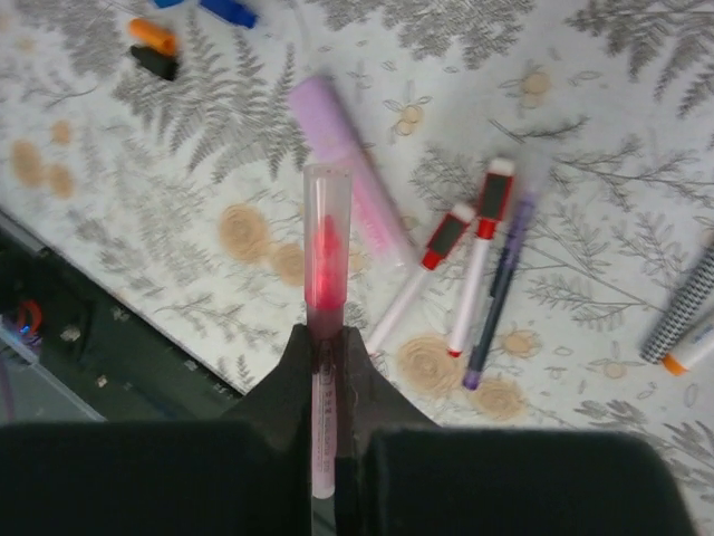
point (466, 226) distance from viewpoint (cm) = 25.1
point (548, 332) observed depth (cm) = 26.2
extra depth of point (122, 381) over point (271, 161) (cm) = 10.8
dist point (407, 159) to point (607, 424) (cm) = 17.9
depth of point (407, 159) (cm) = 26.4
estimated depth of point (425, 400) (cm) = 30.1
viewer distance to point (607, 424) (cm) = 26.3
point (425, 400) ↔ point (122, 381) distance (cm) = 26.6
